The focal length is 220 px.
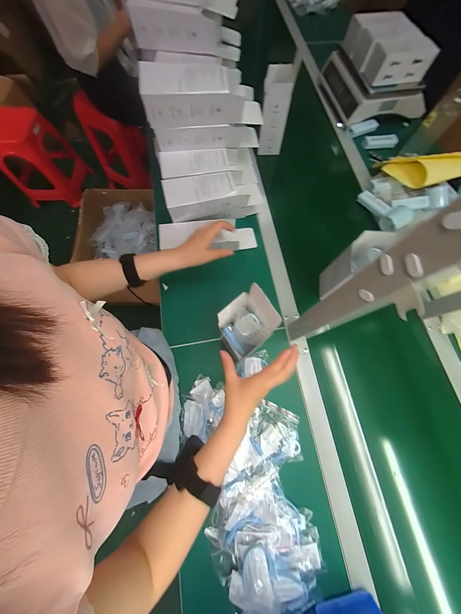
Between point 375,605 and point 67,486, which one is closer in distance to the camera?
point 67,486

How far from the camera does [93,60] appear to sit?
2.404 feet

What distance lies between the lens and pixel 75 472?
167 millimetres

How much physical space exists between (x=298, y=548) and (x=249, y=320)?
41.3 centimetres

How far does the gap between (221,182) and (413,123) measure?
855 millimetres

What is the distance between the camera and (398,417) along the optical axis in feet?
2.60

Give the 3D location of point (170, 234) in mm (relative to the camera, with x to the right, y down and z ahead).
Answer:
(-156, -194, 562)

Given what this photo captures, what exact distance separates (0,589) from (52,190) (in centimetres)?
183.7

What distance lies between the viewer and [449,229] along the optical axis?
0.14m

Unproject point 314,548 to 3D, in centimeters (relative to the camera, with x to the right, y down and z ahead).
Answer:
(15.2, 43.2, 41.4)

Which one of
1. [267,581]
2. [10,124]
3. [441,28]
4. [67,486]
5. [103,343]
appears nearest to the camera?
[67,486]

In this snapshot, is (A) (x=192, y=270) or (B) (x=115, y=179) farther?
(B) (x=115, y=179)

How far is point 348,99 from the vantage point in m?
0.69

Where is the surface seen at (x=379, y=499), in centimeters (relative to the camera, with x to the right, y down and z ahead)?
(28.8, 36.7, 43.7)

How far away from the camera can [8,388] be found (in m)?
0.13

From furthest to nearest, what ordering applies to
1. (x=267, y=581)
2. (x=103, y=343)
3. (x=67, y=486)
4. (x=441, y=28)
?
(x=441, y=28)
(x=267, y=581)
(x=103, y=343)
(x=67, y=486)

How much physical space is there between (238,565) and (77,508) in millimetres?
410

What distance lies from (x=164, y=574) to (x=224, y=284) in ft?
1.58

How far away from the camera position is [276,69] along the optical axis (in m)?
0.54

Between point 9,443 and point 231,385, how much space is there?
10.01 inches

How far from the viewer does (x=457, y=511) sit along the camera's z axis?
23.47 inches

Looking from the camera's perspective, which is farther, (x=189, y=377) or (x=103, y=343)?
(x=189, y=377)

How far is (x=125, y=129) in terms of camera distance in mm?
1020
